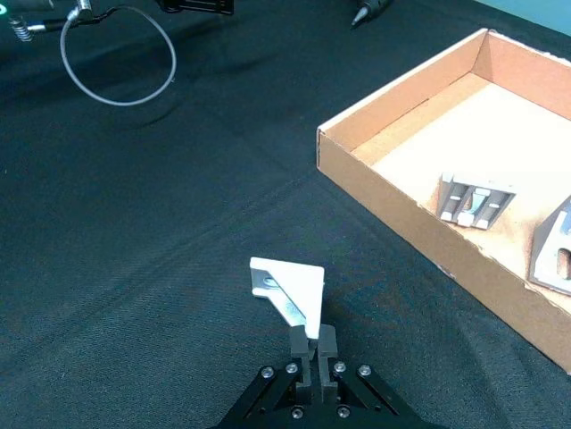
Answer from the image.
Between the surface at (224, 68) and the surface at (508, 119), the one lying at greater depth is the surface at (224, 68).
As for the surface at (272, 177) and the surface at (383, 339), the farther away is the surface at (272, 177).
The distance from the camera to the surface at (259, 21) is 41.5 cm.
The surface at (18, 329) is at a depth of 20.9 cm.
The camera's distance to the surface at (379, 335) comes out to 19.8 cm.
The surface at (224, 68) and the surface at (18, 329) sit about 28.4 cm from each other.
